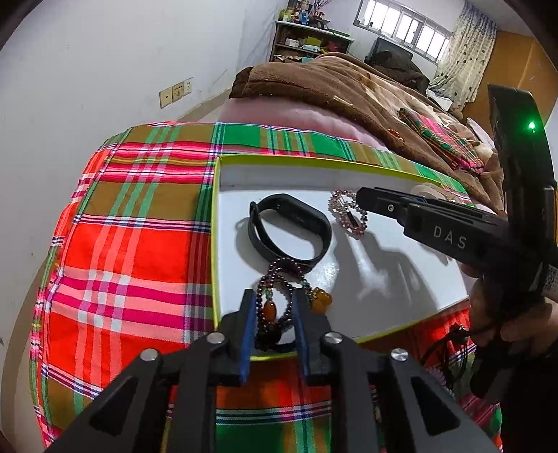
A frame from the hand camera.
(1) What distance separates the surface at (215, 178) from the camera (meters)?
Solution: 0.156m.
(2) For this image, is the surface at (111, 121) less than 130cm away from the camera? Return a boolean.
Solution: True
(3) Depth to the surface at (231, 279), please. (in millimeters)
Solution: 144mm.
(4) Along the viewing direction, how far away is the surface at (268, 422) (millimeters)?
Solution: 93mm.
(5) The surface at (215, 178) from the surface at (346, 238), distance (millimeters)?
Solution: 117mm.
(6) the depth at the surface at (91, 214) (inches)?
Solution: 5.7in.
